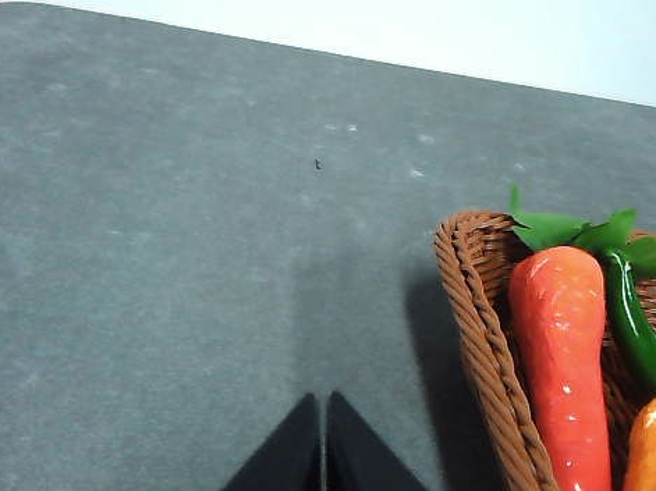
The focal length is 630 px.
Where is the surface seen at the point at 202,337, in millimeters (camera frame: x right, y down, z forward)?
(-61, 45, 307)

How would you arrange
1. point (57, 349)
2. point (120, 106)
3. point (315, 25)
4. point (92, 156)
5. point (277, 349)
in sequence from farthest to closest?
1. point (315, 25)
2. point (120, 106)
3. point (92, 156)
4. point (277, 349)
5. point (57, 349)

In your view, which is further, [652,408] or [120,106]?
[120,106]

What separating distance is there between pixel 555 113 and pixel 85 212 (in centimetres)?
50.8

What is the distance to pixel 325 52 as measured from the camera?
2.396ft

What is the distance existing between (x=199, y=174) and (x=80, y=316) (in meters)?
0.162

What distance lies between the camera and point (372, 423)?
280mm

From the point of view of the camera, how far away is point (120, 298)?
0.321 meters

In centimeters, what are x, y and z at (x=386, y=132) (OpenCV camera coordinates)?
(5.2, -10.0, 56.3)

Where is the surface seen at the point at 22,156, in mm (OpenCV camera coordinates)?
(-200, -59, 420)

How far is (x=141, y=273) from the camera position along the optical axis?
13.38 inches

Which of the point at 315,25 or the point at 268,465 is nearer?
the point at 268,465

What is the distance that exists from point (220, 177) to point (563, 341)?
26.6cm

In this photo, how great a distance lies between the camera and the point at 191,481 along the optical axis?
0.788 ft

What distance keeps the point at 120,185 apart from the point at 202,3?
36.5 centimetres

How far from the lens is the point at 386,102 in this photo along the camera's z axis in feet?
2.052

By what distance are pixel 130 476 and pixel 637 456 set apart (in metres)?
0.189

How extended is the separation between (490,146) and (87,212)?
14.07 inches

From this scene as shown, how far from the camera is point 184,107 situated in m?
0.532

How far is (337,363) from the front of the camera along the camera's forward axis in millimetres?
307

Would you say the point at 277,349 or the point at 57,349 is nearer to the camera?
the point at 57,349

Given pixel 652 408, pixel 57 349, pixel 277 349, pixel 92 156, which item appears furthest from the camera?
pixel 92 156

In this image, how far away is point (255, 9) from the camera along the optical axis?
703 millimetres
